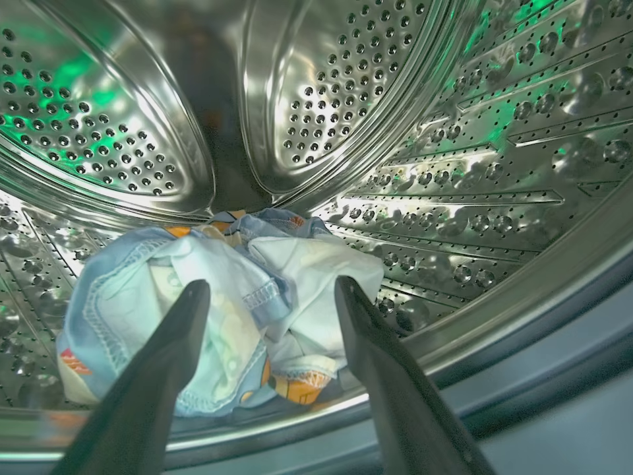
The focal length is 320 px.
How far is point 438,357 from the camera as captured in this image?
0.491ft

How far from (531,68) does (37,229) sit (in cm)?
43.7

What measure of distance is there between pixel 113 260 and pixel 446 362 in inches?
5.74

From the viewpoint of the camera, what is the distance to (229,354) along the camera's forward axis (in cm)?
12.2

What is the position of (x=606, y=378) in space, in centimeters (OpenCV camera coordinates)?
(9.3, 4.5, 11.1)

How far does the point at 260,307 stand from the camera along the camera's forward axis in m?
0.14

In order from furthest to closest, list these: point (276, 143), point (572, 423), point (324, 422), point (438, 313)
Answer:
point (276, 143) > point (438, 313) > point (324, 422) > point (572, 423)

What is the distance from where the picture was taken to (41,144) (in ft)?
0.93

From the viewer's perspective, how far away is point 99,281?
12.0cm

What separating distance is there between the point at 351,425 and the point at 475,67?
30.2cm

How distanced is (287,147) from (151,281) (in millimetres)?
269

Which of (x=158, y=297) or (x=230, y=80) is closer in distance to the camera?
(x=158, y=297)

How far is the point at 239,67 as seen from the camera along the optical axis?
0.28 m

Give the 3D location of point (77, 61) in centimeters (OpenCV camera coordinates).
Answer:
(-20.6, -15.3, 25.2)

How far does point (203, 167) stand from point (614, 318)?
0.34 meters

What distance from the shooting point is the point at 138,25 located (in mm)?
236

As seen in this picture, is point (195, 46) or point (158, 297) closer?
point (158, 297)

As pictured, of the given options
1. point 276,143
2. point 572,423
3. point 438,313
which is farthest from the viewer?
point 276,143

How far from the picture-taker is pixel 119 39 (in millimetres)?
243

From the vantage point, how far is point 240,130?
32.9 centimetres

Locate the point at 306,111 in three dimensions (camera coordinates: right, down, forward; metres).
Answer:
(-0.011, -0.133, 0.341)

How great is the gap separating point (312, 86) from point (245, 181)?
0.416 ft

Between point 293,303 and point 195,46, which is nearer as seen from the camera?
point 293,303
